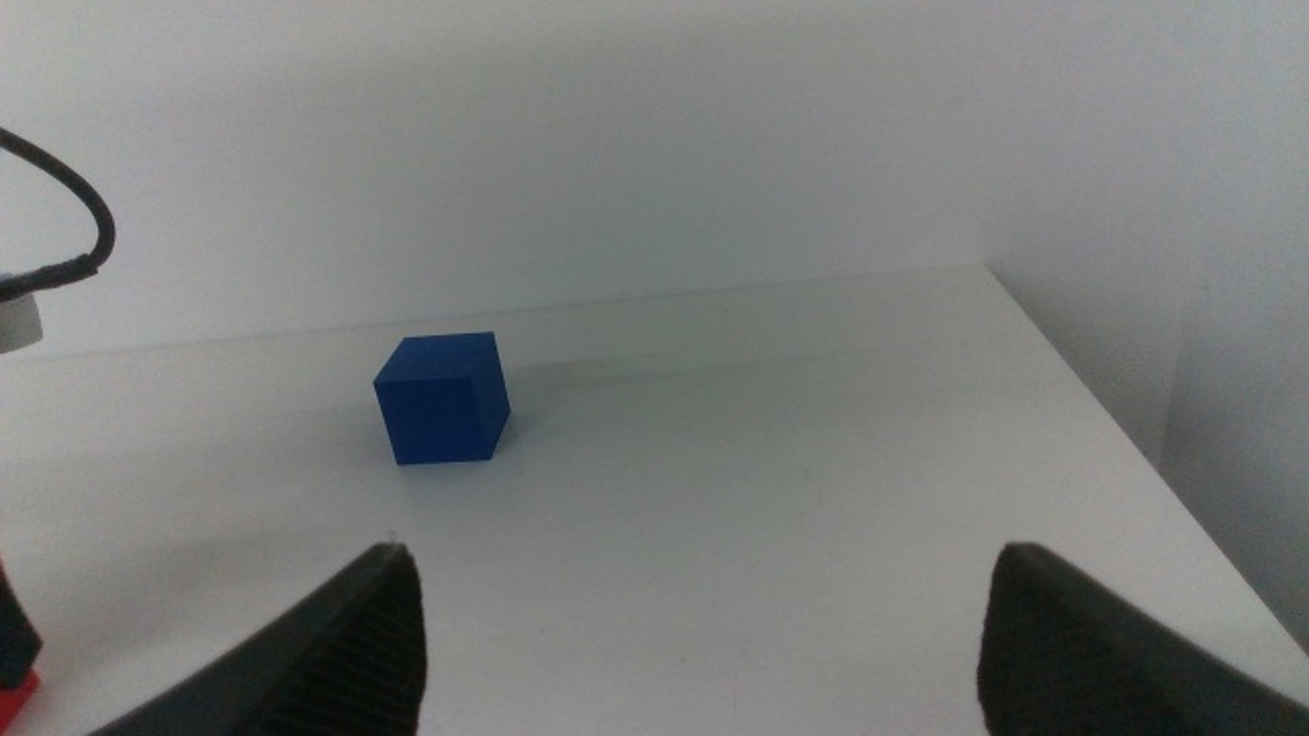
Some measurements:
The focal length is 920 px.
**What does the blue cube measure across in inches? Reply in plain English.**
Probably around 2.7 inches.

